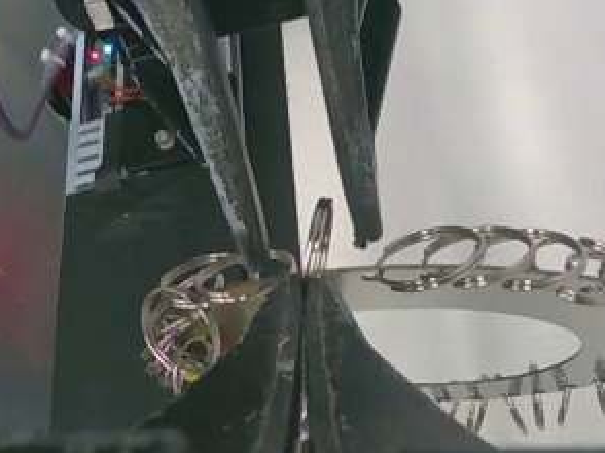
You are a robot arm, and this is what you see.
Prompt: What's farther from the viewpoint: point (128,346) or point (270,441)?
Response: point (128,346)

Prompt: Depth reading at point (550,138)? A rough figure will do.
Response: 467 millimeters

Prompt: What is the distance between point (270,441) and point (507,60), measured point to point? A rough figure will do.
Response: 457 millimeters

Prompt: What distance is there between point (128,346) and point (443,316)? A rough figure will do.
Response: 191 millimeters

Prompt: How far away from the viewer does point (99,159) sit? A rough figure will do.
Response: 562 millimeters

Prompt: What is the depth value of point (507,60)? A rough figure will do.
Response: 498 millimeters

